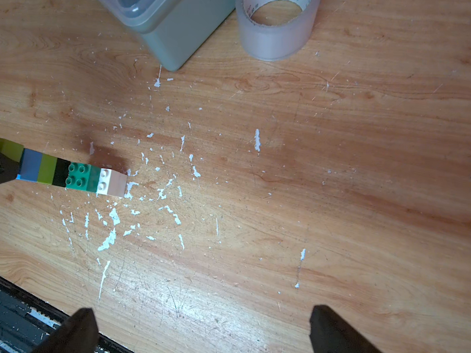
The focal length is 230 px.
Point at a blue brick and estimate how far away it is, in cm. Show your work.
Position in the image: (31, 157)
Edge pixels: (26, 180), (33, 150)
Apparent size = √((33 − 26)² + (180 − 150)²) = 31 px
Actual size ≈ 3.1 cm
Depth = focal length × actual size / apparent size = 230 × 3.1 / 31 = 23.0 cm
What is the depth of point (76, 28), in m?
0.405
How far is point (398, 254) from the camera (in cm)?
23.9
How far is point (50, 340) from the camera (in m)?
0.076
